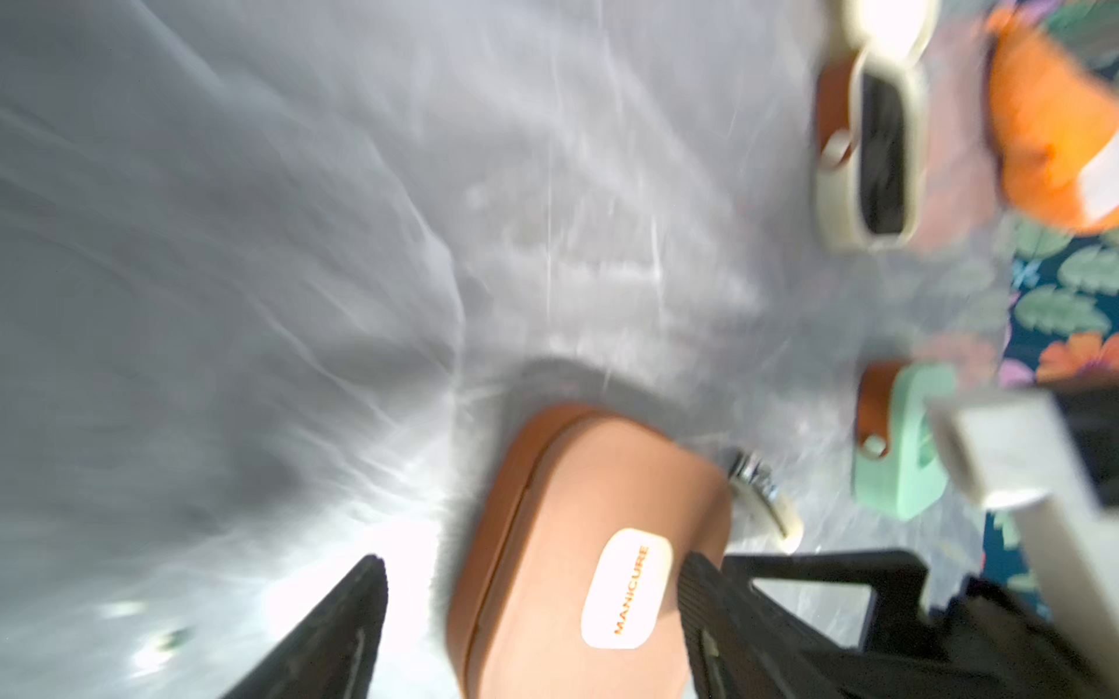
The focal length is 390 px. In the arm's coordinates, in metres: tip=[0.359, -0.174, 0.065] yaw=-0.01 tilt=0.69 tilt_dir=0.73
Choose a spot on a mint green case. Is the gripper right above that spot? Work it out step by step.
Mint green case: pixel (902, 447)
Spot straight below the gripper: (467, 501)
Gap right in the image ≈ 0.310 m
Gap up in the image ≈ -0.018 m (measured in the arm's xy plane; from this camera angle, the point appears above the landing spot)
Image right, in the arm's axes = (cos(yaw), sin(yaw)) = (cos(-0.01), sin(-0.01)) = (1.000, -0.010)
Image up, in the arm's axes = (-sin(yaw), cos(yaw)) = (0.010, 1.000)
Move = gap right × image right + gap up × image up = 0.310 × (1.000, -0.010) + (-0.018) × (0.010, 1.000) = (0.310, -0.021) m
Target = tip + move = (0.359, -0.174) + (0.310, -0.021) = (0.669, -0.195) m
Length of the move = √(0.310² + (-0.021)²) = 0.311 m
Lined up (within 0.02 m)? 0.311 ≥ 0.02, so no
